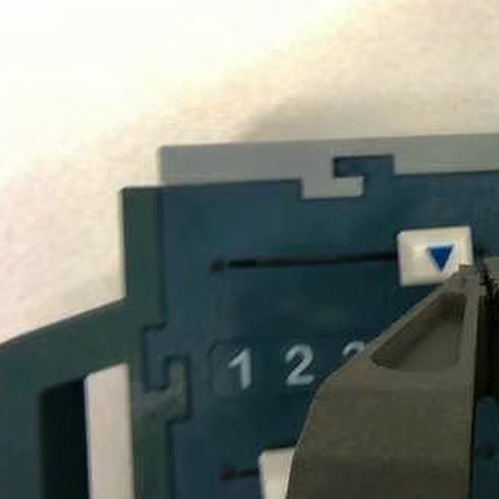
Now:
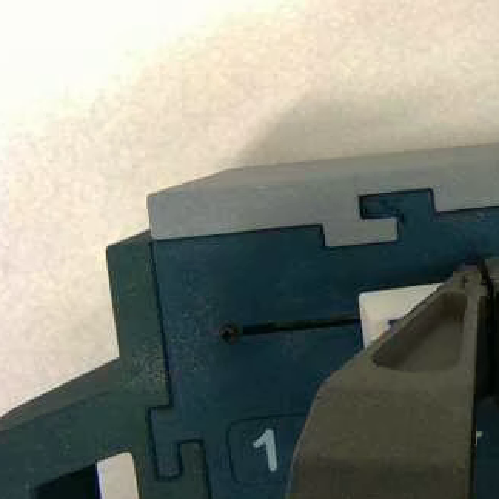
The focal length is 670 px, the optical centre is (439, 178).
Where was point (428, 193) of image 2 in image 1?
[389, 158]
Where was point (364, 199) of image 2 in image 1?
[336, 161]
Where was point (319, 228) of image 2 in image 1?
[298, 183]
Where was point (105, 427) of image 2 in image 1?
[105, 342]
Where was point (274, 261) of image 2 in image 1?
[260, 207]
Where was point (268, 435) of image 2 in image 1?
[245, 353]
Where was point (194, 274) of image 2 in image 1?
[193, 215]
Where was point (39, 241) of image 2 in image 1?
[42, 213]
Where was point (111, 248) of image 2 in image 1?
[125, 190]
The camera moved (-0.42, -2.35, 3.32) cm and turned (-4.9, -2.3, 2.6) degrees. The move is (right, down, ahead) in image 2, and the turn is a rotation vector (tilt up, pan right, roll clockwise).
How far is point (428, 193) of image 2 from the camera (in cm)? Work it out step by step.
In image 1: (389, 158)
Lens distortion: small
Without the rotation = (389, 158) rotated by (4.9, 2.3, -2.6) degrees = (414, 102)
Parallax in y = 102 - 193 = -91 px
Pixels from centre = 102 - 178 = -76 px
Depth = (focal length · move down - pixels from centre · move ahead) / parallax = (670 · (-2.35) - (-76) · 3.32) / (-91) = (-1574.5 - (-252.32)) / (-91) = -1322.18 / (-91) = 14.5 cm
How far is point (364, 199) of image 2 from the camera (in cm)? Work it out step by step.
In image 1: (336, 161)
Lens distortion: small
Without the rotation = (336, 161) rotated by (4.9, 2.3, -2.6) degrees = (361, 108)
Parallax in y = 108 - 199 = -91 px
Pixels from centre = 108 - 178 = -70 px
Depth = (focal length · move down - pixels from centre · move ahead) / parallax = (670 · (-2.35) - (-70) · 3.32) / (-91) = (-1574.5 - (-232.4)) / (-91) = -1342.1 / (-91) = 14.7 cm
